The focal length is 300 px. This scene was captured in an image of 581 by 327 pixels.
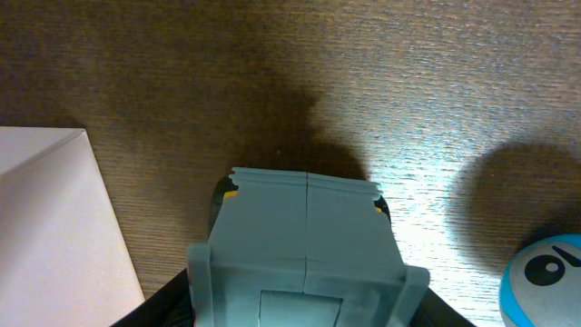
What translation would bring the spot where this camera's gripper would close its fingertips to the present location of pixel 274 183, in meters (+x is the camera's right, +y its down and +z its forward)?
(-0.004, -0.028, 0.000)

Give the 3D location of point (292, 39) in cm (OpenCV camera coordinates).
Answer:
(0.2, -4.0, 9.6)

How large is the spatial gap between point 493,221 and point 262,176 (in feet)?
0.34

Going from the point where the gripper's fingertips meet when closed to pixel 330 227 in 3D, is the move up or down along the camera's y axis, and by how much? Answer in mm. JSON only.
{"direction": "up", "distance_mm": 18}

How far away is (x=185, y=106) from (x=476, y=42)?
0.332 ft

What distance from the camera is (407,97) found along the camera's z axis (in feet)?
0.34

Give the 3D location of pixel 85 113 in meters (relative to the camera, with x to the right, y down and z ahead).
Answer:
(-0.078, -0.019, 0.112)

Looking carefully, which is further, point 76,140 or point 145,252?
point 145,252

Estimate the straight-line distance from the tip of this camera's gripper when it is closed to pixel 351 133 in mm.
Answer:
54

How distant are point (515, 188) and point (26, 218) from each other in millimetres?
176

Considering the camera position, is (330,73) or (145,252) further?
(145,252)

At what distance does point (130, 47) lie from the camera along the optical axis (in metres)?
0.10

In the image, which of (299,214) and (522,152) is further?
(522,152)

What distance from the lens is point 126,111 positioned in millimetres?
111

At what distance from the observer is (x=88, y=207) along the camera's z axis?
0.12 m

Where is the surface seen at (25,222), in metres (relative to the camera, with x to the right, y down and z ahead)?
(-0.080, 0.019, 0.089)

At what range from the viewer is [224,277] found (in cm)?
6.7

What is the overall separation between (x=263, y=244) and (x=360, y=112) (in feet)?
0.20

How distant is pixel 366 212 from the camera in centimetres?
8.6

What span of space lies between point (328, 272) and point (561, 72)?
10.3 cm

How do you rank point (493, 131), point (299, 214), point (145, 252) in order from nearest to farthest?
point (299, 214) < point (493, 131) < point (145, 252)

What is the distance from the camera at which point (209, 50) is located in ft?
0.33

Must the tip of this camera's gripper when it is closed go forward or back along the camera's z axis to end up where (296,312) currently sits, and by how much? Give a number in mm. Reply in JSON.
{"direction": "back", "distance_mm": 24}

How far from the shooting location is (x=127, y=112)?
11.1cm

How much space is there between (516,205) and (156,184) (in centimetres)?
15.4

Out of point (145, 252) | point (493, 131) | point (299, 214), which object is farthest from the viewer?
point (145, 252)

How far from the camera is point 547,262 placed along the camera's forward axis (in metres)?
0.11
